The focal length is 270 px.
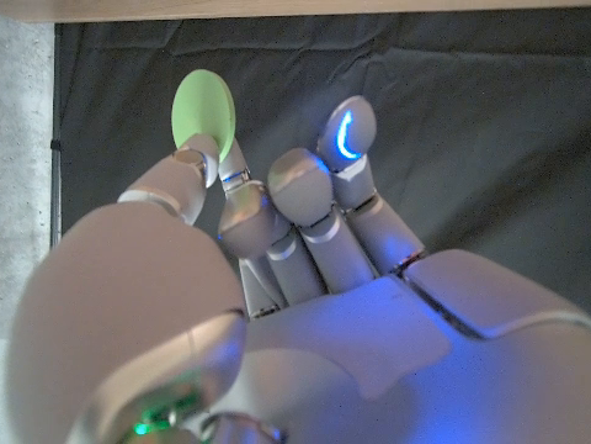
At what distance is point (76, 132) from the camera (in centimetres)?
62.9

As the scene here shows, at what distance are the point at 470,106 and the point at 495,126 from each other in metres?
0.048

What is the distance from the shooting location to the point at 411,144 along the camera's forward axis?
505 mm

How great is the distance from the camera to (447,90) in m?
0.482

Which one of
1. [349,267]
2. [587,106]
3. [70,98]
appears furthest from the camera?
[70,98]

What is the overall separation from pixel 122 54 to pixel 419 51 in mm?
592

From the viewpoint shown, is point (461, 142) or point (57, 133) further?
point (57, 133)

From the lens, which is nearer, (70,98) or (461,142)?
(461,142)

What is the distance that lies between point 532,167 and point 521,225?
8.5cm

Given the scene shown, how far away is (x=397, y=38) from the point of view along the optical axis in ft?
1.584

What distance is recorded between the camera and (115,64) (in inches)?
22.92

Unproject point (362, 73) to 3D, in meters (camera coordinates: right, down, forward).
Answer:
(0.115, -0.239, 0.500)

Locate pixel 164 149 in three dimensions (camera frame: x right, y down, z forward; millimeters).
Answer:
(-292, -146, 588)

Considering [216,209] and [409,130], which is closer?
[409,130]

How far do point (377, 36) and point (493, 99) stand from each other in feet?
0.685

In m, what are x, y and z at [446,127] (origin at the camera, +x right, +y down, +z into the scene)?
(0.252, -0.145, 0.491)

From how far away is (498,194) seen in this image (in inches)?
18.83

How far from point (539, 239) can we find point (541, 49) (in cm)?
26.5

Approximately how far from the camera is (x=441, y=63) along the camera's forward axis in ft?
1.569

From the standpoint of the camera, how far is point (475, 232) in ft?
1.605

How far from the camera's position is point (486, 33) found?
0.461 meters

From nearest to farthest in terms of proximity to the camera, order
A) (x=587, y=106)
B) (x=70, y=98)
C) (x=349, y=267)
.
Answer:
(x=349, y=267)
(x=587, y=106)
(x=70, y=98)

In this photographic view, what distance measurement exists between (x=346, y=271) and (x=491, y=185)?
0.497m
